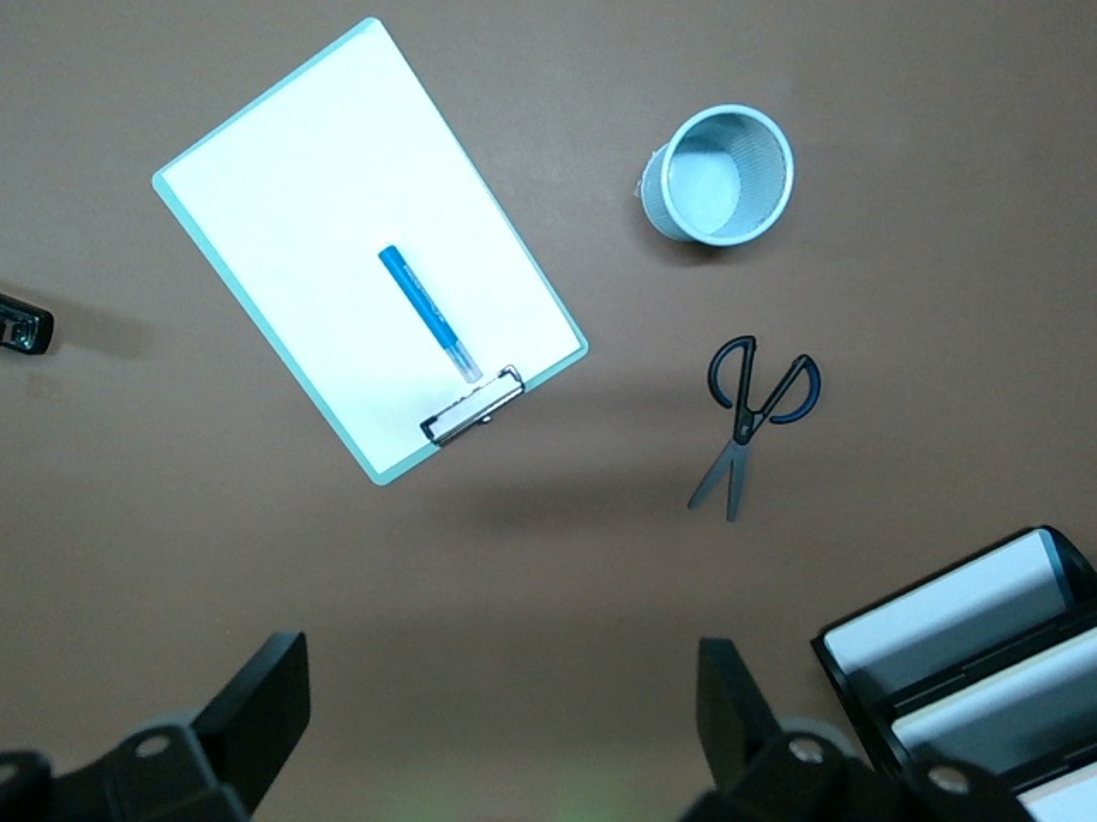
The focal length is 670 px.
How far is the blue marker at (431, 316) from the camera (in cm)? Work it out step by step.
Physical size: about 13.0 cm
Edge pixels: (385, 248), (476, 381)
Size in pixels = sqrt((476 - 385)^2 + (381 - 248)^2) = 161 px
Distance from the camera = focal length * physical size / size in pixels = 670 * 13.0 / 161 = 54.1 cm
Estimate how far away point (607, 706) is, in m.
0.633
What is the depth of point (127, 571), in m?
0.595
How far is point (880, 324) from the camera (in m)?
0.561
